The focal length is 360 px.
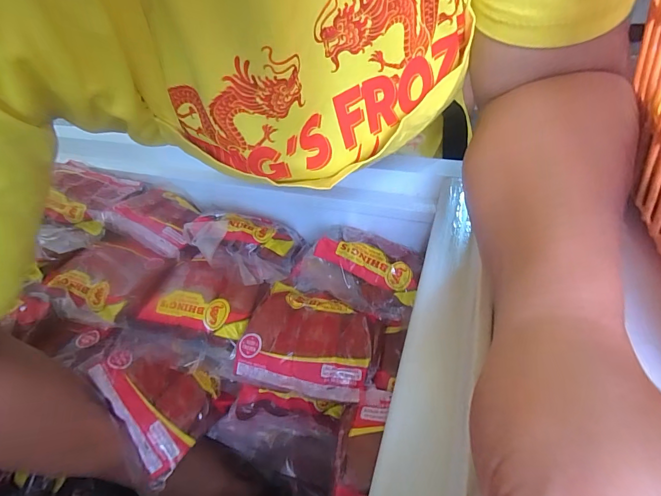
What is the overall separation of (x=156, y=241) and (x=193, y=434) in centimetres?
21.3

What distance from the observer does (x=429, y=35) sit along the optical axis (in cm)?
20.5

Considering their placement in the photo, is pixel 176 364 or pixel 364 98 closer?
pixel 364 98

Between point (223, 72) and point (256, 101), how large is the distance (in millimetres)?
21

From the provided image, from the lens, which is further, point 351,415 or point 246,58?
point 351,415

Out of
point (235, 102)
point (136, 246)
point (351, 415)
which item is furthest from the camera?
point (136, 246)

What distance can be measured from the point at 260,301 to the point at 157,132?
0.184 metres

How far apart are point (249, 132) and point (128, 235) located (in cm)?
29.6

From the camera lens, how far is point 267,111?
0.645 ft

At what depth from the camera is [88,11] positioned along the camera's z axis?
0.153m

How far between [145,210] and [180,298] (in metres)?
0.149

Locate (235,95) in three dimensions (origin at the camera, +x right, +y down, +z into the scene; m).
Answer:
(-0.050, -0.080, 0.190)

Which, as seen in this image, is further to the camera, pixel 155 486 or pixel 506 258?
pixel 155 486

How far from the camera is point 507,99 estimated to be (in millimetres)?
233

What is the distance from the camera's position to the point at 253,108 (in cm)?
19.6

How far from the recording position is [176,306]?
0.366 metres

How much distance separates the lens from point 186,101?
20.1cm

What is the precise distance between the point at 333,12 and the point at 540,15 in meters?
0.112

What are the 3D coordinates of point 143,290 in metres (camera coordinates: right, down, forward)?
(-0.198, 0.045, 0.382)

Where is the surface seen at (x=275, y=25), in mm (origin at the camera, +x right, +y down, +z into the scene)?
(-26, -103, 167)

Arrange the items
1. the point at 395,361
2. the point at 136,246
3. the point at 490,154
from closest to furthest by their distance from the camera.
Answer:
the point at 490,154 → the point at 395,361 → the point at 136,246

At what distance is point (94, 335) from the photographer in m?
0.372

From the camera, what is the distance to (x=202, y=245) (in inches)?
14.79
